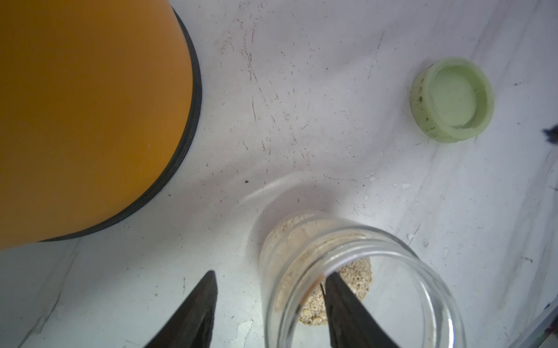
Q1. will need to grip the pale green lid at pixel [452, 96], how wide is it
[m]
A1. Looks like 0.083 m.

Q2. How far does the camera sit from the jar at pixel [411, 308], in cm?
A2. Looks like 18.6 cm.

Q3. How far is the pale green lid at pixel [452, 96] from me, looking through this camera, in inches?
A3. That's 7.9 in.

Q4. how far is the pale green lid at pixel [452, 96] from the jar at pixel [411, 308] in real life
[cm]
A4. Estimated: 20.3 cm.

